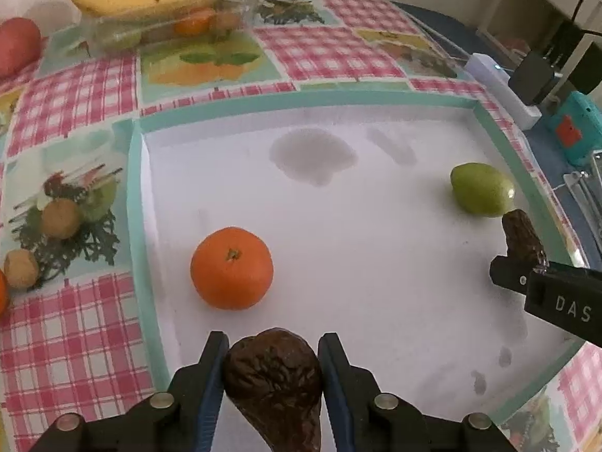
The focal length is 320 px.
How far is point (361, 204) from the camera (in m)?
0.192
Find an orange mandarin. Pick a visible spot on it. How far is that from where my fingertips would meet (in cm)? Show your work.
Where the fingertips would meet: at (268, 339), depth ≈ 13.1 cm
Orange mandarin: at (231, 267), depth ≈ 13.6 cm
Ahead = object depth − fingertip depth = 13.6 − 13.1 = 0.5 cm
Right of the fingertips ≈ -1.6 cm
Down from the fingertips ≈ -3.0 cm
Straight-line distance = √(ahead² + right² + down²) = √(0.5² + (-1.6)² + (-3.0)²) = 3.4 cm
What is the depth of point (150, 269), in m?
0.156
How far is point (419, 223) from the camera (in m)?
0.192
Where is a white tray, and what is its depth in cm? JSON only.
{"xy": [368, 223], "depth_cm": 18.7}
